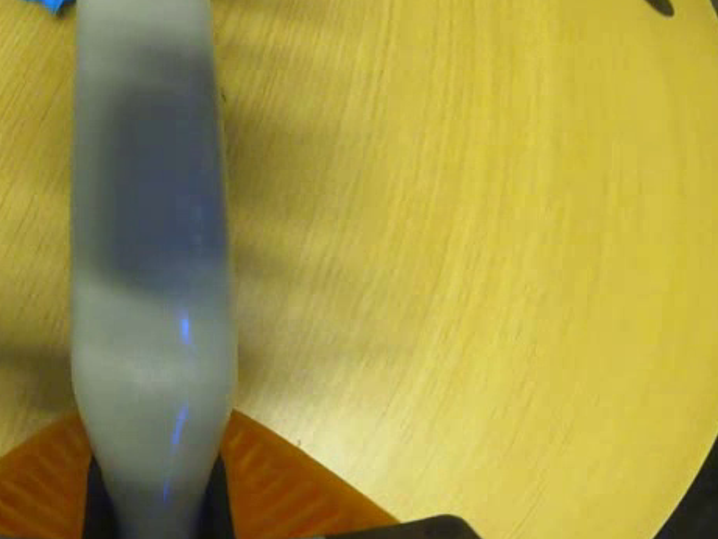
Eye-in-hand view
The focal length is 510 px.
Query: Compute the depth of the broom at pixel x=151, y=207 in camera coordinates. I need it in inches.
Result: Looks like 3.7 inches.
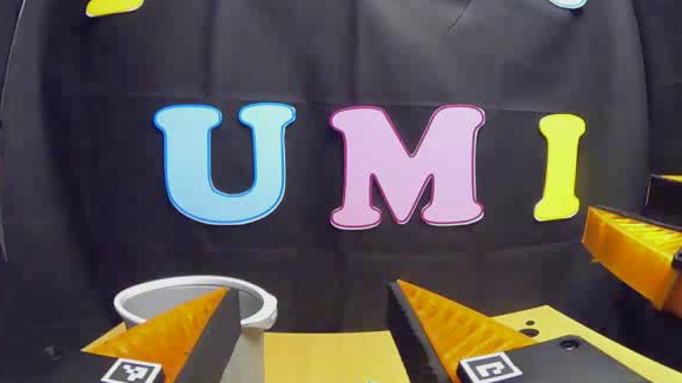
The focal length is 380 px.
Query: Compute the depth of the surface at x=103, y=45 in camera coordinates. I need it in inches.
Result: Looks like 24.9 inches.
